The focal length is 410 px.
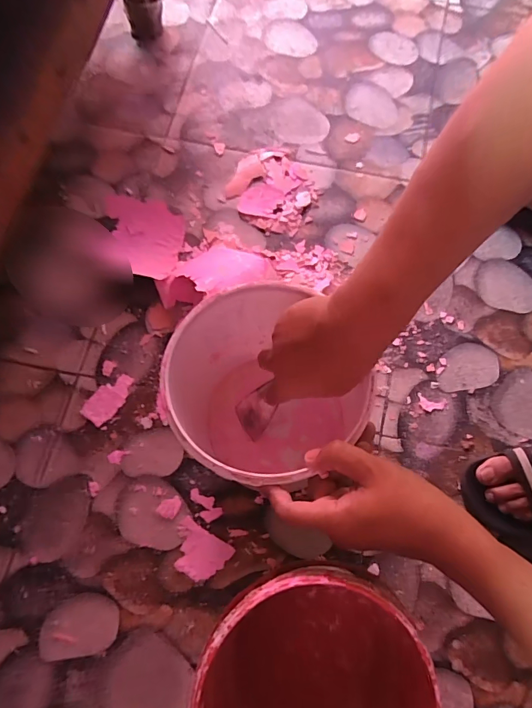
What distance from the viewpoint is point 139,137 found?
2.444 feet

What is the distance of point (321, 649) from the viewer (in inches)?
15.99

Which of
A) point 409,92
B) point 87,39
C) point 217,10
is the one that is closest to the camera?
point 87,39

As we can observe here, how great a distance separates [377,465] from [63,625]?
41.4 centimetres

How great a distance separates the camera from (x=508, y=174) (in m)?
0.272

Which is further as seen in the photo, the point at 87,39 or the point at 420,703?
the point at 87,39

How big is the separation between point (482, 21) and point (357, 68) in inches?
10.14

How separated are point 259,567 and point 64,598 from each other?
22.2 centimetres

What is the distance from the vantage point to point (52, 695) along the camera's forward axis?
1.365 ft

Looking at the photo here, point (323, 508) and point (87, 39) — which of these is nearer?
point (323, 508)

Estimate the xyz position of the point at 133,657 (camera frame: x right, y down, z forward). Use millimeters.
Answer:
(-142, 339, 425)

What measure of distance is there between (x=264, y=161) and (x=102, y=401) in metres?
0.431

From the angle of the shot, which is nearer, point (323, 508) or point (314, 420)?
point (323, 508)

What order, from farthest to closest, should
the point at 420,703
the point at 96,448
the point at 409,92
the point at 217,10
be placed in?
the point at 217,10 → the point at 409,92 → the point at 96,448 → the point at 420,703

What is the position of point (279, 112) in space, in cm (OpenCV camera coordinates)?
(3.3, -37.1, 73.4)

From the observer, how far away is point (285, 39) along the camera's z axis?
796 mm

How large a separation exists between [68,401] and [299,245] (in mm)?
378

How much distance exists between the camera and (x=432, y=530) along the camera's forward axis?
0.254 meters

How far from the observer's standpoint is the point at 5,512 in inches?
20.01

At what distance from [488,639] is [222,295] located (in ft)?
1.544

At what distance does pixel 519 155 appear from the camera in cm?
26.7

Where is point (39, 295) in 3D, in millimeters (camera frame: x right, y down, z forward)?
(-302, -67, 628)

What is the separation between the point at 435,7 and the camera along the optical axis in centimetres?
81.3
